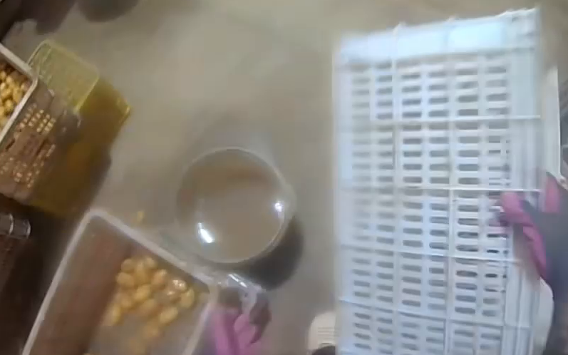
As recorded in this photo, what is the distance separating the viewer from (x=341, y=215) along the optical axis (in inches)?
23.98

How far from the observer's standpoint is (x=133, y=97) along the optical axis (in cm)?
160.7

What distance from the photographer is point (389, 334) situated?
1.823ft

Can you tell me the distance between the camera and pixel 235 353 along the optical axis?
583mm

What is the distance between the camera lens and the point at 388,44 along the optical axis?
0.53 meters

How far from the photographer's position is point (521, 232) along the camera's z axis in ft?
1.41

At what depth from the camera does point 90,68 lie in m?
1.32

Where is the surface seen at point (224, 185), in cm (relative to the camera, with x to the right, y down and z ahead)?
(-18.6, 2.7, 135.3)

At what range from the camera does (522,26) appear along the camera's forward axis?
42.0 centimetres

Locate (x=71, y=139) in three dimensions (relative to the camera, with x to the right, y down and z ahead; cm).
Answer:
(-69.2, -11.0, 129.5)

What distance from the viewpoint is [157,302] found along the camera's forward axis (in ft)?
3.62

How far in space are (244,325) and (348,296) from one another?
18.1 cm

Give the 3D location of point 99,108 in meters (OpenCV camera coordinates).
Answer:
(-0.618, -0.216, 1.352)

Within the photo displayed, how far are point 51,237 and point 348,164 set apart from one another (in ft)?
4.55
